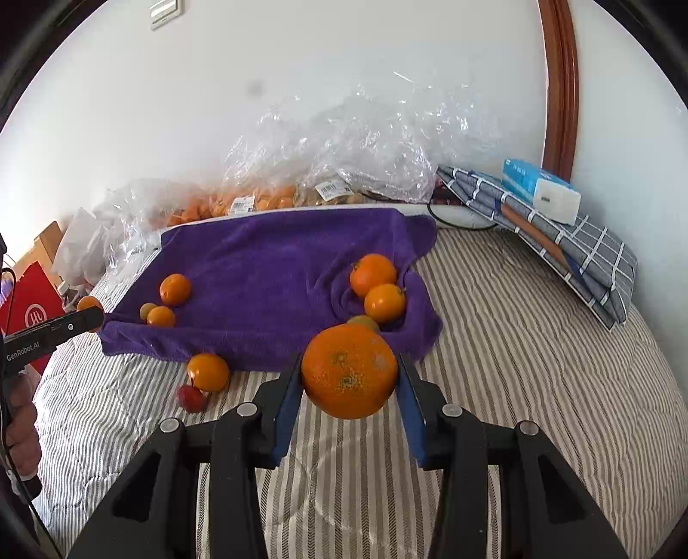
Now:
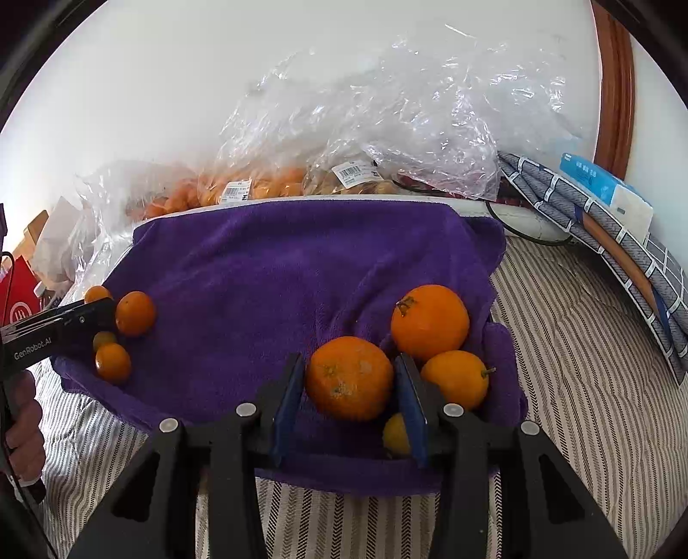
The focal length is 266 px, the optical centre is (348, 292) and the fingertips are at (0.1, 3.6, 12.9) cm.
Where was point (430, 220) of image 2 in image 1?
[381, 219]
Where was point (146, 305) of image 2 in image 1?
[185, 282]
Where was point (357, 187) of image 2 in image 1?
[334, 200]
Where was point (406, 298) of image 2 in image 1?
[357, 262]
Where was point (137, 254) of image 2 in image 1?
[169, 251]
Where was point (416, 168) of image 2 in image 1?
[374, 184]
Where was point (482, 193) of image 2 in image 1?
[420, 198]
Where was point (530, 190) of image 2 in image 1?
[463, 192]
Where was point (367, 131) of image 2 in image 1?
[340, 157]
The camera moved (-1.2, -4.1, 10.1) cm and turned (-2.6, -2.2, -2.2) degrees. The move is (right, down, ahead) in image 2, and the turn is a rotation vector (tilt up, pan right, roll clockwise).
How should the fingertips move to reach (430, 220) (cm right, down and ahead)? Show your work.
Same point in image 1: (381, 219)
Lens distortion: too large to triangulate
Depth ~ 20.8 cm
Right of the camera ~ 6.8 cm
Down from the camera ~ -6.0 cm
Offset = (right, down, depth) - fingertips = (6.8, -6.0, 20.8) - (0.1, 3.6, 12.9) = (6.7, -9.6, 7.9) cm
Between the fingers? no
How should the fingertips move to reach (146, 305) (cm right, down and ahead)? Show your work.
Same point in image 1: (185, 282)
Lens distortion: too large to triangulate
Depth ~ 17.1 cm
Right of the camera ~ -16.6 cm
Down from the camera ~ 1.0 cm
Offset = (right, down, depth) - fingertips = (-16.6, 1.0, 17.1) - (0.1, 3.6, 12.9) = (-16.7, -2.6, 4.2) cm
Between the fingers? no
